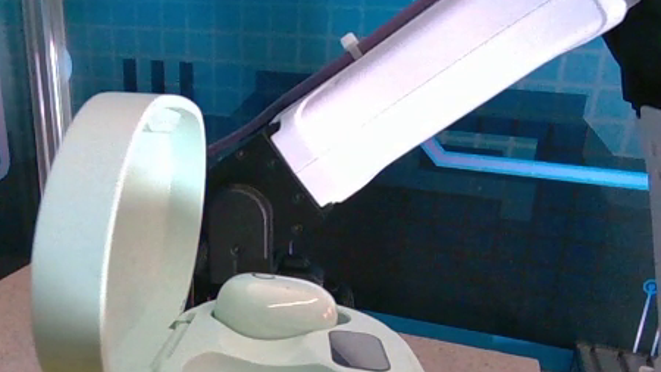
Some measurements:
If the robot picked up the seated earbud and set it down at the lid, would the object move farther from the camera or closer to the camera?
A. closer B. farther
A
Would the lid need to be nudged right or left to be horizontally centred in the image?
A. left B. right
B
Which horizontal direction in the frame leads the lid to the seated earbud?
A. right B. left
A
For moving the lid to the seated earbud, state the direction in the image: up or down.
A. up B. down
B
